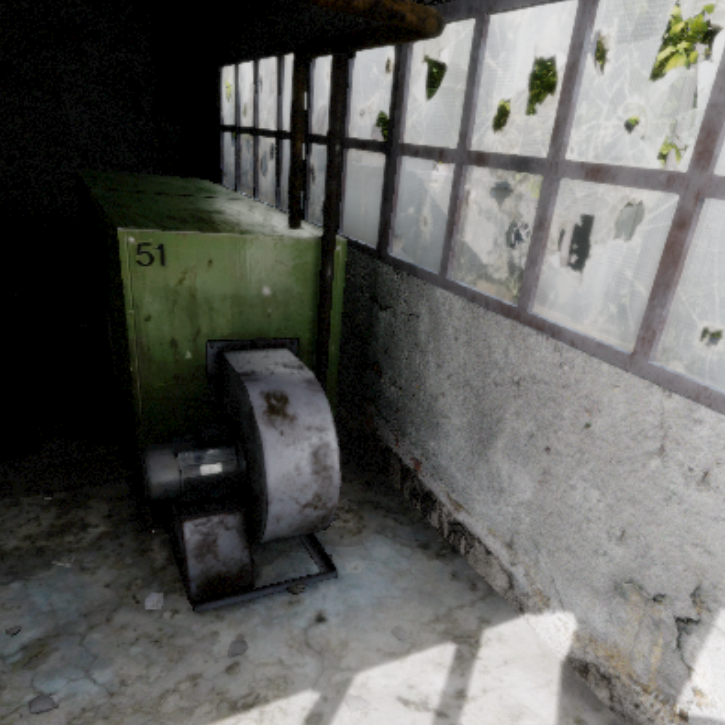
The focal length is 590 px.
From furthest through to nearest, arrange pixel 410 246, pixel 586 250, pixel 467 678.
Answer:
pixel 586 250, pixel 410 246, pixel 467 678

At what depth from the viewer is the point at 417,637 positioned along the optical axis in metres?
4.88

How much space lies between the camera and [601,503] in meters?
4.32

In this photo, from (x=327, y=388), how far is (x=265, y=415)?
163 cm

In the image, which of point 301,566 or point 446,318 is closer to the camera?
point 301,566

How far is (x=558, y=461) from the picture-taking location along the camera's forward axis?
4724 millimetres

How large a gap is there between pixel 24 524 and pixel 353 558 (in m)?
3.36

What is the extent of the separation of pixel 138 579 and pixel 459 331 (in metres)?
3.88

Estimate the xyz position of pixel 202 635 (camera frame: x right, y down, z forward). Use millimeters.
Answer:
(-1338, 2317, 4756)

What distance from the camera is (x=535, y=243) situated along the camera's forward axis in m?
4.99

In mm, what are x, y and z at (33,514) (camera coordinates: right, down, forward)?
(-3418, 1636, 6219)

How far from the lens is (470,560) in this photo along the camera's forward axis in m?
5.92

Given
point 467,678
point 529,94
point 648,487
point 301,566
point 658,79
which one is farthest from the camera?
point 658,79

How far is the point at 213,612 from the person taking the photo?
503 centimetres

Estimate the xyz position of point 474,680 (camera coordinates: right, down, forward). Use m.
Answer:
(0.92, 2.63, 4.47)

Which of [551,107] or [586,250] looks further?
[586,250]

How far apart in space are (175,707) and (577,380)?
390cm

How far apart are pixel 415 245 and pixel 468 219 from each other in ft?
6.37

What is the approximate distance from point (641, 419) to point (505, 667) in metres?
2.40

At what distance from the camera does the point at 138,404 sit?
5606 mm

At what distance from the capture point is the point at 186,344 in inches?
221

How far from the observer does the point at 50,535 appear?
591 cm
